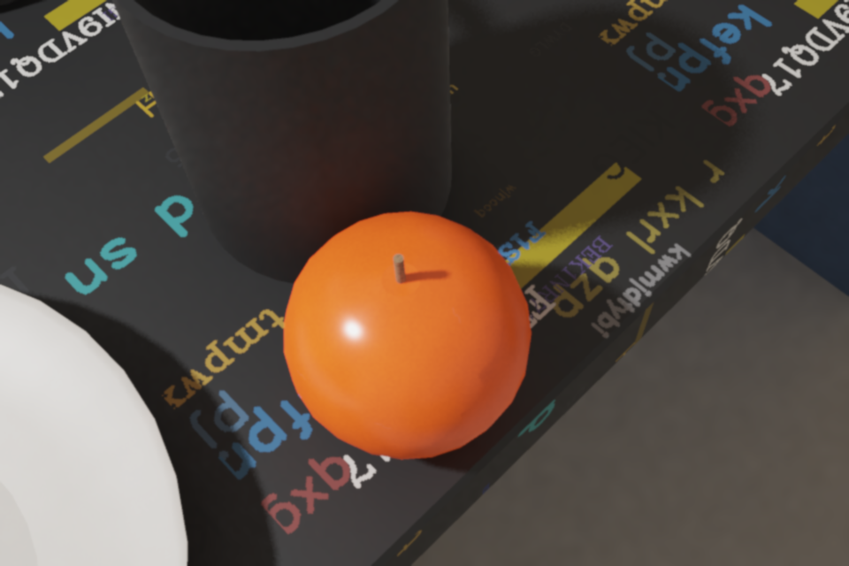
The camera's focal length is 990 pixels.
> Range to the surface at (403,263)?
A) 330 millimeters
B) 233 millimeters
B
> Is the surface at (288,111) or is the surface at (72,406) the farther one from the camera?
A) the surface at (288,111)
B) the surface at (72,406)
B
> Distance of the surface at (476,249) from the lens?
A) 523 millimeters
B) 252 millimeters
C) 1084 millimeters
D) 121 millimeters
B
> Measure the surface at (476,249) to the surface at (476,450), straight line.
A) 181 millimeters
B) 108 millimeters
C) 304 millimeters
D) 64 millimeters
D
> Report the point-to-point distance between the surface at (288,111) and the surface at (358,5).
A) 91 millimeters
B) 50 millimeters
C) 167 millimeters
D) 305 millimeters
A
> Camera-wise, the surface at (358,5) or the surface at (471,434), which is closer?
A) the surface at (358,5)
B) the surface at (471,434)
B
